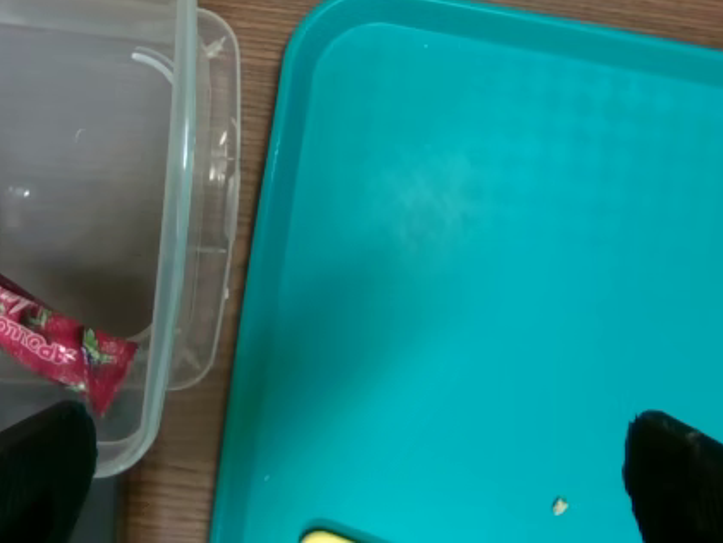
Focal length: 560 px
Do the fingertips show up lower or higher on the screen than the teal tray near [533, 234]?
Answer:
Lower
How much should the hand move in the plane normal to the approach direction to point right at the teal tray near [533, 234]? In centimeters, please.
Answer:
9.2cm to the right, then 6.0cm down
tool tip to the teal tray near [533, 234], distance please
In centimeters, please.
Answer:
Roughly 22.8cm
